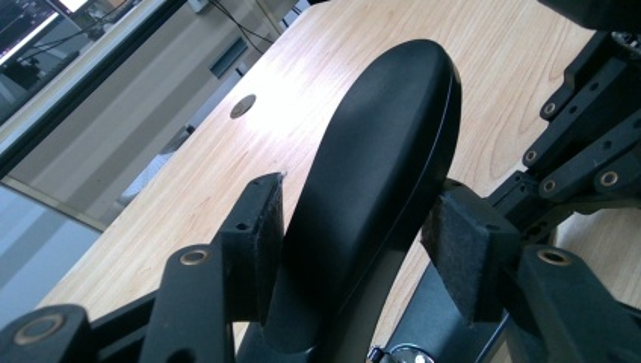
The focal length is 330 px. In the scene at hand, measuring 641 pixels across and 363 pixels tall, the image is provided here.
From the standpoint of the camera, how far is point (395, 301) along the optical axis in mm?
197

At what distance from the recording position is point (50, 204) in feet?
3.893

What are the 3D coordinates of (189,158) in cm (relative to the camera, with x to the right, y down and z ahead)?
(-19.3, -3.4, 48.2)

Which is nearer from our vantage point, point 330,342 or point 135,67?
point 330,342

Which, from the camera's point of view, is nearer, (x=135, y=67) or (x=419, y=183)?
(x=419, y=183)

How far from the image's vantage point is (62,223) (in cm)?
120.1

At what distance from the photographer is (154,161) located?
1.892m

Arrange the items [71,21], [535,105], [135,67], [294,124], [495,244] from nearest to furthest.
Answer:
[495,244]
[535,105]
[294,124]
[135,67]
[71,21]

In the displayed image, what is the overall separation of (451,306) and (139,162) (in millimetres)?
1489

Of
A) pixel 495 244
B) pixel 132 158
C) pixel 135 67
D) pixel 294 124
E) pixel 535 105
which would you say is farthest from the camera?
pixel 132 158

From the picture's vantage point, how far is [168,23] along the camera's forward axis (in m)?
1.287

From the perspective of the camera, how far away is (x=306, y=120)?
0.371 m

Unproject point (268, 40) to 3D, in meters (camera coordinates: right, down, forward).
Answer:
(-0.252, -0.672, 1.560)

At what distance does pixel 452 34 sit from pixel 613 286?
0.257 m

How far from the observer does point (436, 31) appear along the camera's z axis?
1.108 ft

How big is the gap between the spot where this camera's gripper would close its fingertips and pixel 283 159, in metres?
0.242

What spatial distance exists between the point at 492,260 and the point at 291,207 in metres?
0.236

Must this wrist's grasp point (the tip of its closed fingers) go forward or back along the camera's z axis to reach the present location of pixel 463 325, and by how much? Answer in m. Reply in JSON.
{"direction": "forward", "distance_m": 0.044}

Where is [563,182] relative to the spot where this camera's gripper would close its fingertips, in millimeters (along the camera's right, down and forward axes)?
(81, -7, 9)

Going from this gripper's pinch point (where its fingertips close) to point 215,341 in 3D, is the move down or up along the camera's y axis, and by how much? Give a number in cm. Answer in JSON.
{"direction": "down", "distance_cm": 1.6}

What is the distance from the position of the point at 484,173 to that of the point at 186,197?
0.343 m

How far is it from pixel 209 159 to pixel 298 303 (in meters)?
0.392

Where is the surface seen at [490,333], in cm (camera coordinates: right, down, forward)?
(7.8, 7.0, 15.1)

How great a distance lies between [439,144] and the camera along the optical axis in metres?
0.080

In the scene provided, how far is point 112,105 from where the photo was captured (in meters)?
1.256

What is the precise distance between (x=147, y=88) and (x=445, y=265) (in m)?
1.495

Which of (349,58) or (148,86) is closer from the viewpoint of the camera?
(349,58)
